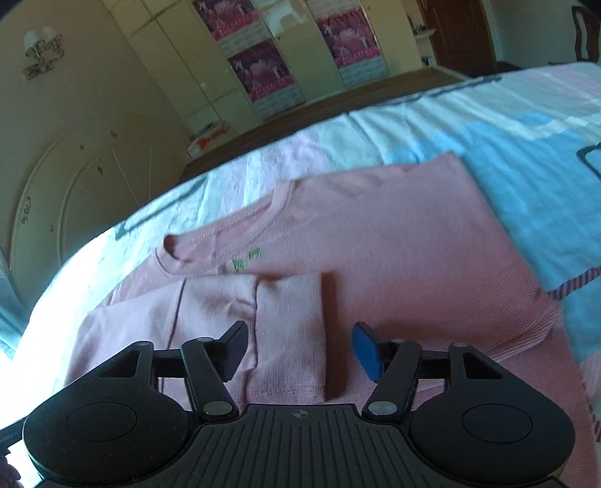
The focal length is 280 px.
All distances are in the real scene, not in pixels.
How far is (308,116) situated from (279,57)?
2.696ft

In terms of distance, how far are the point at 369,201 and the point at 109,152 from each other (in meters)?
1.555

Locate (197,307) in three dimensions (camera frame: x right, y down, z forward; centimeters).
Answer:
(-9.8, 4.6, 25.3)

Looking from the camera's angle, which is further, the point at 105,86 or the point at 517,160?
the point at 105,86

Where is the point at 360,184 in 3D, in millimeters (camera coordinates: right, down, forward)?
(60, -75, 269)

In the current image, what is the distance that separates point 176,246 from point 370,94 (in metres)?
1.560

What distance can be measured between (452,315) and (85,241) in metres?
1.314

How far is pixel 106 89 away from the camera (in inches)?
47.98

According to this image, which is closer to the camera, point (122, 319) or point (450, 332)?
point (450, 332)

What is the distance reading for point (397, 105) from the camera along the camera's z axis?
35.7 cm

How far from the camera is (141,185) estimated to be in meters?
1.418

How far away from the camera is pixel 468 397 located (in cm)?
5.4

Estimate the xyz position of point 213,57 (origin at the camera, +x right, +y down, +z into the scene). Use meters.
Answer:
(-0.707, -1.629, 1.757)

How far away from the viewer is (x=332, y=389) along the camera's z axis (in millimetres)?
157

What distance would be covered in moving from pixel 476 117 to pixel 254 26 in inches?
86.15

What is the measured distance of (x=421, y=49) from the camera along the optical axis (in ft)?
6.262

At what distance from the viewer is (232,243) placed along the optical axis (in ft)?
0.983

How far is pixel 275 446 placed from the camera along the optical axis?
4.6 cm

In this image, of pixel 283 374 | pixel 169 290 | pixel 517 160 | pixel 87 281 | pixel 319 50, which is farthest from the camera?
pixel 319 50

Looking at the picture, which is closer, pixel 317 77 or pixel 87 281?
pixel 87 281

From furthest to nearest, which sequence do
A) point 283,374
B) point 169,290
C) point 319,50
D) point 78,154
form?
point 319,50 → point 78,154 → point 169,290 → point 283,374

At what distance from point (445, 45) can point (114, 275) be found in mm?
3268

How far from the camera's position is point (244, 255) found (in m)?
0.271
